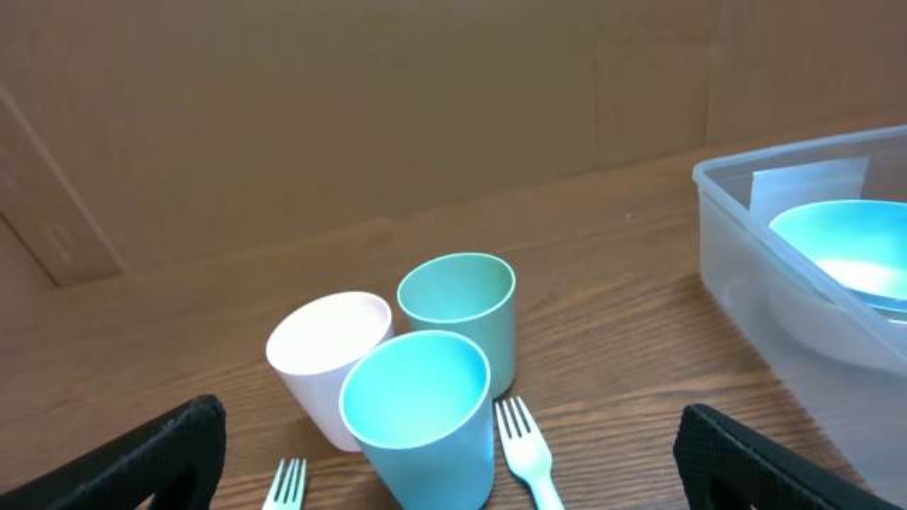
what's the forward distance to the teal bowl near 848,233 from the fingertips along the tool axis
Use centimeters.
23.4
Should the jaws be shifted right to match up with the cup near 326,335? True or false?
false
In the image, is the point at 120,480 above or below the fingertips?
below
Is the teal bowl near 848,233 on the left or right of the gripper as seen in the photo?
right
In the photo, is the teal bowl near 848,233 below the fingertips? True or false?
false
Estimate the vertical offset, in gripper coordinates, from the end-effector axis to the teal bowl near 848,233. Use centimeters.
down: 5.8
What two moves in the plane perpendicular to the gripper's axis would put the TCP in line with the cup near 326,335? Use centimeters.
left: 8.4; down: 10.7
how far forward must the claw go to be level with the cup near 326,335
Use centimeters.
17.7
